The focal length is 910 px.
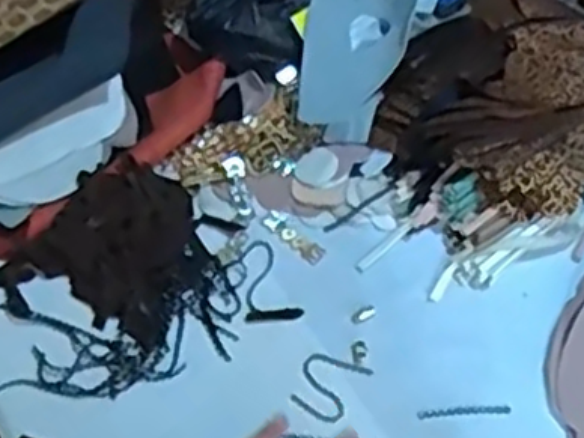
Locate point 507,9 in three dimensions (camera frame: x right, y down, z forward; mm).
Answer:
(181, -176, 763)

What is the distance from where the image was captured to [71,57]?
75.1cm

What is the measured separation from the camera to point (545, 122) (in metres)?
0.704

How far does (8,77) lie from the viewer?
752 millimetres

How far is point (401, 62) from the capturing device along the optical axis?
0.744m

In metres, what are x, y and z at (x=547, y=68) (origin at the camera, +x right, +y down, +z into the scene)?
(0.203, -0.120, 0.725)

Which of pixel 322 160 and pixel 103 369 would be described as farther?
pixel 322 160

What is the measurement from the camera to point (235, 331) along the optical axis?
2.257 ft

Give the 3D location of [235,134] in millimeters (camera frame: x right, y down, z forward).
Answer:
(-47, -71, 762)

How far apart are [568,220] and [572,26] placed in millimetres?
161

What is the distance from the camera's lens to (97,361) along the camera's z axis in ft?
2.204

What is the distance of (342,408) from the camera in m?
0.655

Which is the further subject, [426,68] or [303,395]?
[426,68]

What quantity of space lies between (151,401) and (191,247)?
12.3 cm

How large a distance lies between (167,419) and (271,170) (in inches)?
8.66

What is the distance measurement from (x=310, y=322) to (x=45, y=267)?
211 mm

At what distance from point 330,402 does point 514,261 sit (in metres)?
0.186

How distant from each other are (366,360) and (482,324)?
9.4cm

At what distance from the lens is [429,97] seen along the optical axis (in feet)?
2.377

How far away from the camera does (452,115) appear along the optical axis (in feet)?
2.317
